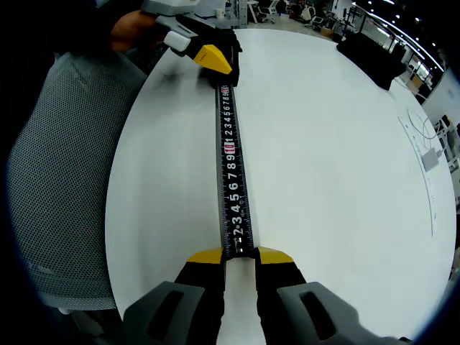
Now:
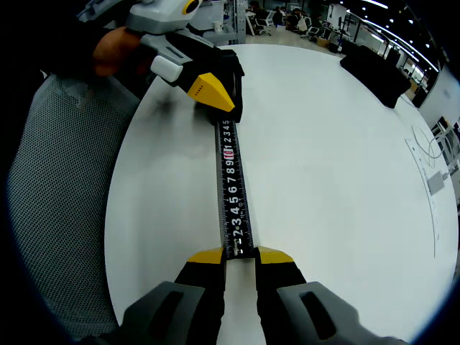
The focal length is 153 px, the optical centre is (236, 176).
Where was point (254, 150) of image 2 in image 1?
[249, 108]
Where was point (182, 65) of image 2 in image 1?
[190, 38]
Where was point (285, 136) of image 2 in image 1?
[278, 99]
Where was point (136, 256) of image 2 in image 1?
[135, 201]
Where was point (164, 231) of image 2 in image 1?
[165, 174]
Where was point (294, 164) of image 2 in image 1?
[285, 120]
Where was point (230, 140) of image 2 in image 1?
[228, 98]
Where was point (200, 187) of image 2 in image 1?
[200, 136]
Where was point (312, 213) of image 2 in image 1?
[301, 160]
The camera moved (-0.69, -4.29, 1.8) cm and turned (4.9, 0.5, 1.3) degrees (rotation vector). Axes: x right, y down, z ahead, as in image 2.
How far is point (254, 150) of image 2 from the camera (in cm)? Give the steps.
In image 1: (249, 108)
Lens distortion: too large to triangulate
Depth by eye ≈ 16.9 cm
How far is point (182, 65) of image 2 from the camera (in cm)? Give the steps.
In image 1: (190, 38)
Lens distortion: too large to triangulate
Depth by eye ≈ 11.3 cm
